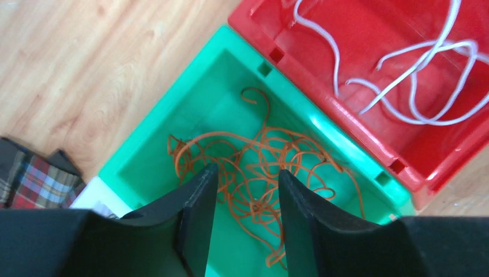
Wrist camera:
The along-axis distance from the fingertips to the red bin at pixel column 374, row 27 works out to 0.119 m.
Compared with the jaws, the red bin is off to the right.
